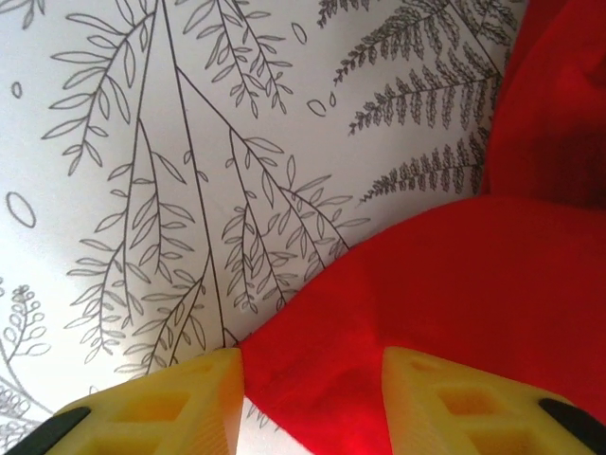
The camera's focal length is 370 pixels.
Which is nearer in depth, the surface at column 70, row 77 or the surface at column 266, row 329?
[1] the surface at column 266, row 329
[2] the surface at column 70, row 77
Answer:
[2]
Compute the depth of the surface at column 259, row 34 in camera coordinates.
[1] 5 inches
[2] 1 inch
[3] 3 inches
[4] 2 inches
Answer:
[3]
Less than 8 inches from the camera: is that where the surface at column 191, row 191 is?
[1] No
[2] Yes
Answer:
[2]
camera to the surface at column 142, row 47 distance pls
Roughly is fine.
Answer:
3 inches
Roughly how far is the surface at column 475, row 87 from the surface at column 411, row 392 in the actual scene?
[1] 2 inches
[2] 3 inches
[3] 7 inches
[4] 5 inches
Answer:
[2]
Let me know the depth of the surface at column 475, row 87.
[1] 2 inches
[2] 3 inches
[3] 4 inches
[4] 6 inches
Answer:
[3]
